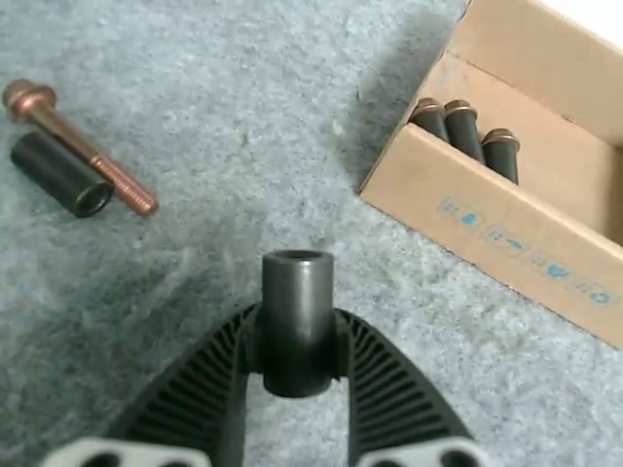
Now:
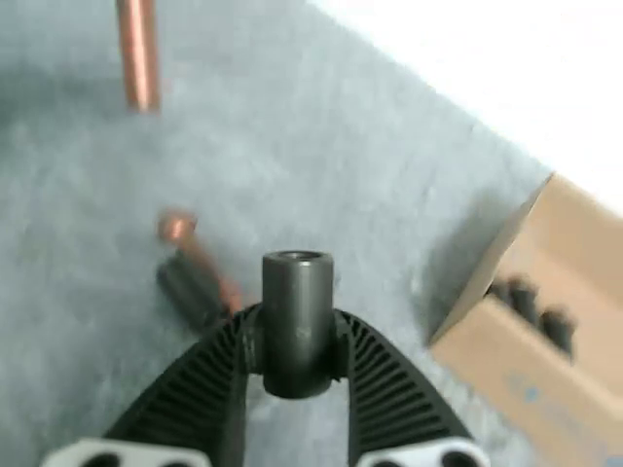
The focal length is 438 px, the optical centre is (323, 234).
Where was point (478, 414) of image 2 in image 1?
[419, 251]
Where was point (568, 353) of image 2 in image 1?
[509, 172]
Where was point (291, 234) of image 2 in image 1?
[184, 95]
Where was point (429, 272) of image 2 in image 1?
[356, 115]
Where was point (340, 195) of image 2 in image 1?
[240, 40]
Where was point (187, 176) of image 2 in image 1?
[38, 43]
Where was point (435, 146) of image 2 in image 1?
out of view
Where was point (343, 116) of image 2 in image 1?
out of view
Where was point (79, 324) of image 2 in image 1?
out of view
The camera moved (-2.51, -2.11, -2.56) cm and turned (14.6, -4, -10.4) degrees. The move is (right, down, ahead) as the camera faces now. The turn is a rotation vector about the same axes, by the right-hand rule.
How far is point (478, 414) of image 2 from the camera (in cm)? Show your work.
In image 1: (419, 251)
Lens distortion: small
Without the rotation = (419, 251) rotated by (-14.6, 4, 10.4) degrees = (442, 389)
Parallax in x = 442 - 478 = -36 px
Pixels from centre = 442 - 323 = 119 px
Depth = (focal length × move right - pixels from centre × move ahead) / parallax = (438 × (-2.51) - 119 × (-2.56)) / (-36) = (-1099.38 - (-304.64)) / (-36) = -794.74 / (-36) = 22.1 cm
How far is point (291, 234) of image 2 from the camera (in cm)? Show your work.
In image 1: (184, 95)
Lens distortion: small
Without the rotation = (184, 95) rotated by (-14.6, 4, 10.4) degrees = (239, 194)
Parallax in x = 239 - 291 = -52 px
Pixels from centre = 239 - 323 = -84 px
Depth = (focal length × move right - pixels from centre × move ahead) / parallax = (438 × (-2.51) - (-84) × (-2.56)) / (-52) = (-1099.38 - 215.04) / (-52) = -1314.42 / (-52) = 25.3 cm
